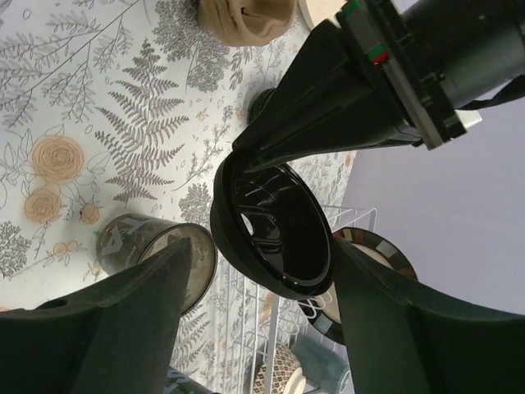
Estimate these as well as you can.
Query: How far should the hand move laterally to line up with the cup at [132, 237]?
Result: 10.7 cm to the left to line up with the cup at [132, 237].
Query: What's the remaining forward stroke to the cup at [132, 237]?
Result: 6.6 cm forward.
